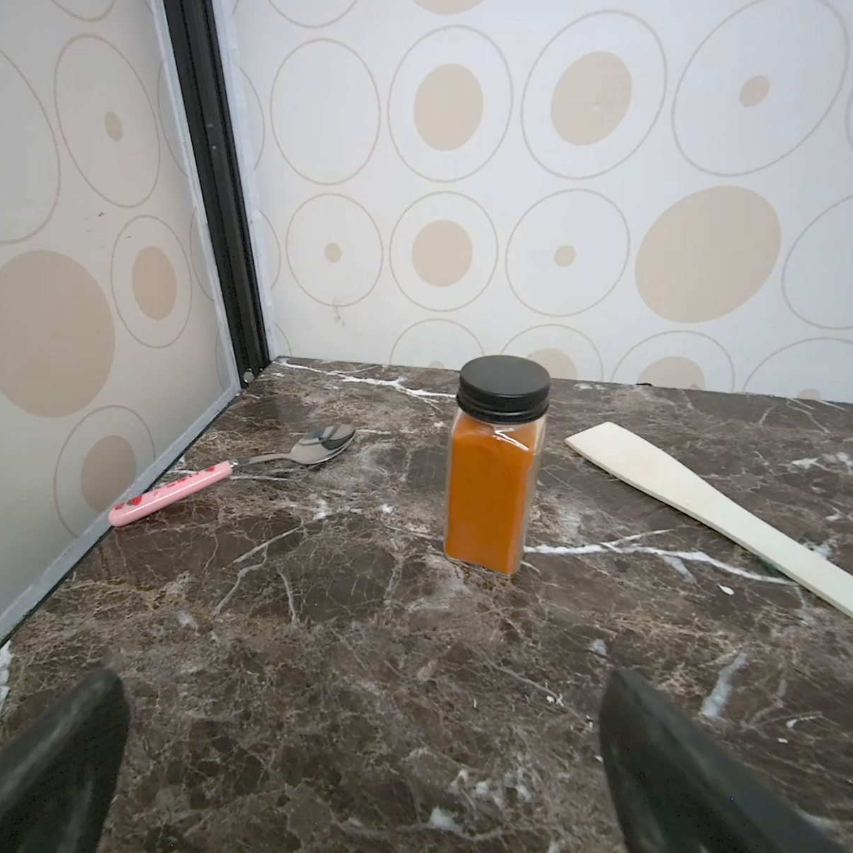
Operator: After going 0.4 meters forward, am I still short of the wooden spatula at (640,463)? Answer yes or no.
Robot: no
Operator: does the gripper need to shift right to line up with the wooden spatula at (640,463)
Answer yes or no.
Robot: yes
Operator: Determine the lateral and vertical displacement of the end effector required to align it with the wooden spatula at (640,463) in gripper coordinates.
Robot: 0.194 meters to the right, 0.085 meters down
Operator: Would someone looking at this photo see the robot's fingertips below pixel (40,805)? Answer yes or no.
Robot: no
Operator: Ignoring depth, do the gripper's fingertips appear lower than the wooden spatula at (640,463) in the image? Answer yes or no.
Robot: yes
